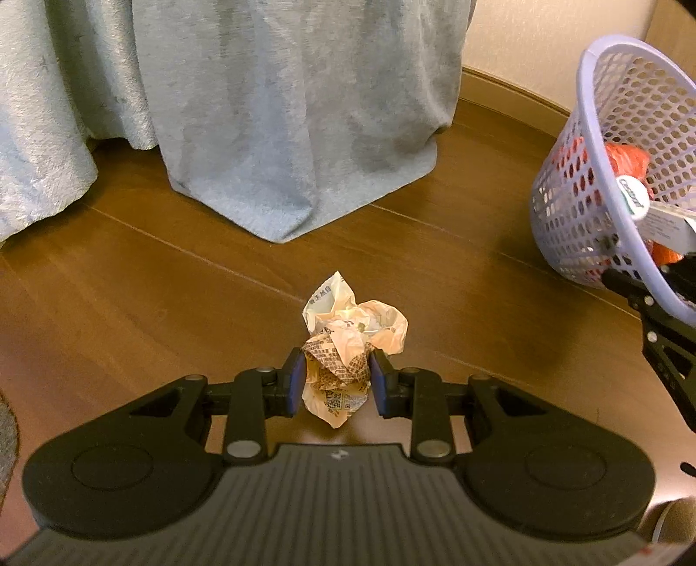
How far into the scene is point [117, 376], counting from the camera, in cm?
~22.4 cm

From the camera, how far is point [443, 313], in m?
~0.282 m

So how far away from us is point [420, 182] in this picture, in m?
~0.389 m

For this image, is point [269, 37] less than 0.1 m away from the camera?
no

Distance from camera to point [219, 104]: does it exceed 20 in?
no

